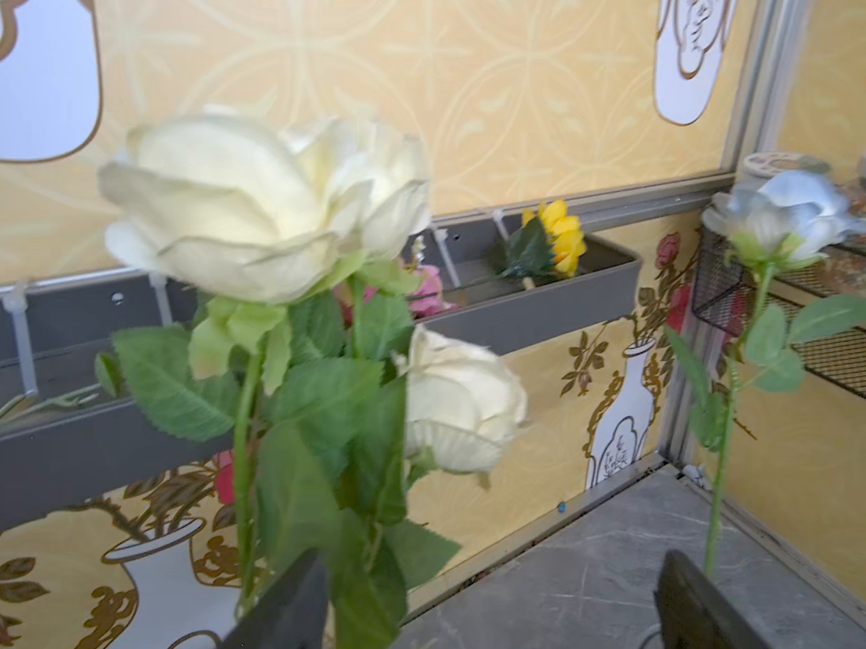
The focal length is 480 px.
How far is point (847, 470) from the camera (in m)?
0.58
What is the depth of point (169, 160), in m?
0.13
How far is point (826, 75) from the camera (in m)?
0.52
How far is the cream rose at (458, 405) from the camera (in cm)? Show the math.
Actual size ≈ 5.5 cm
Edge pixels: (407, 382), (517, 433)
Apparent size = √((517 − 407)² + (433 − 382)²) = 121 px
Depth = focal length × actual size / apparent size = 480 × 5.5 / 121 = 21.8 cm
